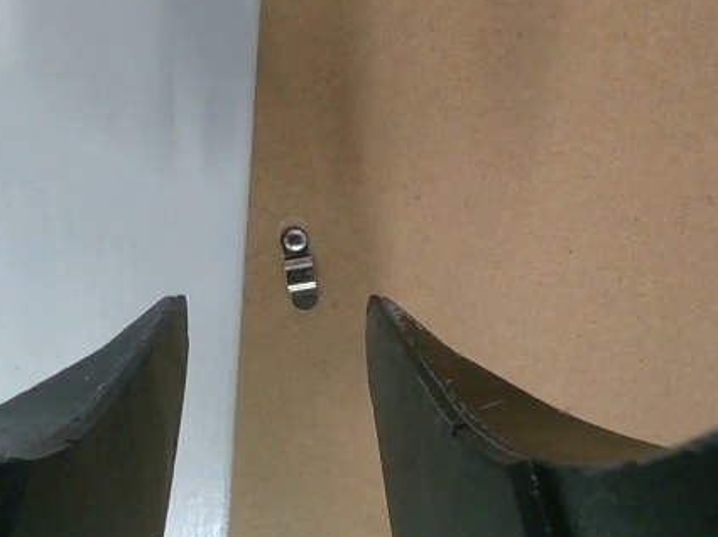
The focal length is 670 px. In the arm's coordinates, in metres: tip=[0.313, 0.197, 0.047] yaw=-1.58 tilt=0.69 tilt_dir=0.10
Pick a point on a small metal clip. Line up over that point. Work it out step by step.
Small metal clip: pixel (299, 269)
Going straight down, the gripper lands at: (280, 253)
Error right in the picture ≈ 0.006 m
Error up in the picture ≈ -0.005 m
Picture right, in the arm's axes = (cos(yaw), sin(yaw)) = (cos(-1.58), sin(-1.58)) = (-0.009, -1.000)
Picture up, in the arm's axes = (-sin(yaw), cos(yaw)) = (1.000, -0.009)
Move = error right · picture right + error up · picture up = 0.006 · (-0.009, -1.000) + (-0.005) · (1.000, -0.009) = (-0.005, -0.006) m
New position = tip + move = (0.313, 0.197) + (-0.005, -0.006) = (0.308, 0.191) m
Distance to move = √((-0.005)² + (-0.006)²) = 0.008 m
Lined up to begin with (within 0.02 m)? 0.008 < 0.02, so yes
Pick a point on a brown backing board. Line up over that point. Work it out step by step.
Brown backing board: pixel (533, 132)
Going straight down, the gripper lands at: (280, 253)
Error right in the picture ≈ 0.070 m
Error up in the picture ≈ 0.035 m
Picture right, in the arm's axes = (cos(yaw), sin(yaw)) = (cos(-1.58), sin(-1.58)) = (-0.009, -1.000)
Picture up, in the arm's axes = (-sin(yaw), cos(yaw)) = (1.000, -0.009)
Move = error right · picture right + error up · picture up = 0.070 · (-0.009, -1.000) + 0.035 · (1.000, -0.009) = (0.034, -0.070) m
New position = tip + move = (0.313, 0.197) + (0.034, -0.070) = (0.347, 0.127) m
Distance to move = √(0.034² + (-0.070)²) = 0.078 m
Lined up to begin with (within 0.02 m)? 0.078 ≥ 0.02, so no
